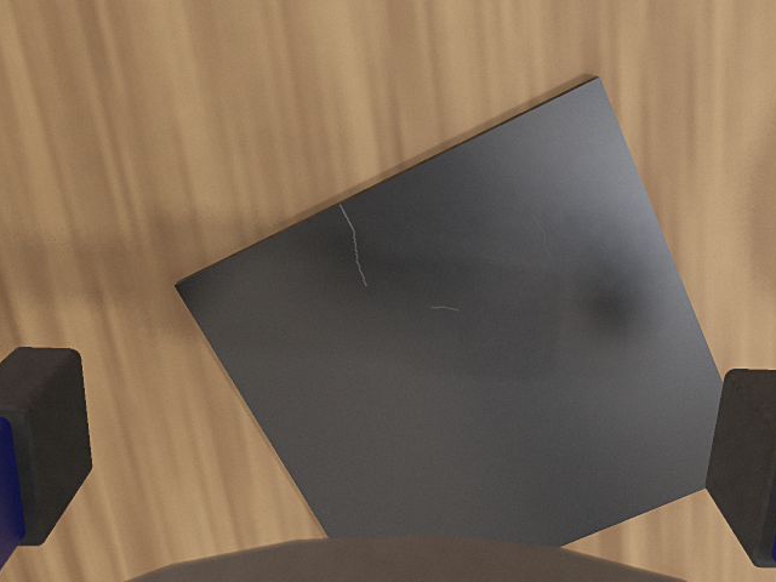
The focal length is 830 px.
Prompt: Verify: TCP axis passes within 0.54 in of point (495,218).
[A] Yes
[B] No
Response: [B]

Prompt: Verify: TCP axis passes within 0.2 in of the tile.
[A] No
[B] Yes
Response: [A]

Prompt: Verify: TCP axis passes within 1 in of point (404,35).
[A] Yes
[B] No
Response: [B]

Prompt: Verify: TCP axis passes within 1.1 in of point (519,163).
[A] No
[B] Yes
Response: [A]

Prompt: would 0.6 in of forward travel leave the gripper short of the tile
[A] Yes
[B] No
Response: [A]

